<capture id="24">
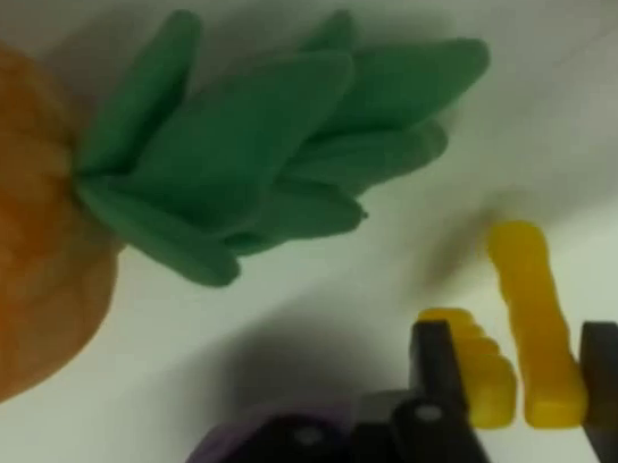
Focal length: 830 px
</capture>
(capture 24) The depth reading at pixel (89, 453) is 25.0 centimeters.
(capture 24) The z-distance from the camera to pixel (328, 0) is 18.7 centimeters.
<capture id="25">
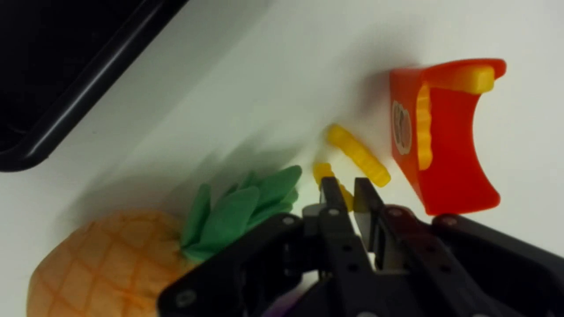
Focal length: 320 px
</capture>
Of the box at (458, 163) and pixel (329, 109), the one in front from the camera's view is the box at (458, 163).
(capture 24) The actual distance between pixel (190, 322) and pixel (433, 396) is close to 10.9 centimeters.
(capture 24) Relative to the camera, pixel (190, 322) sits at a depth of 22.6 centimeters.
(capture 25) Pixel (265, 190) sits 19.5 centimeters from the camera.
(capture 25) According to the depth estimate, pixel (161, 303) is 8.2 centimeters from the camera.
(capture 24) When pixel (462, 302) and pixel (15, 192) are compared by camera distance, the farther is pixel (462, 302).
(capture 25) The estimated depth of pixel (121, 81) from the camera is 20.2 centimeters.
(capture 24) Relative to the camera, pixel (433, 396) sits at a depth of 13.0 centimeters.
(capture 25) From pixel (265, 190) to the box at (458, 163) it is 10.8 centimeters.
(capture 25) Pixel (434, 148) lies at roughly 17.9 centimeters from the camera.
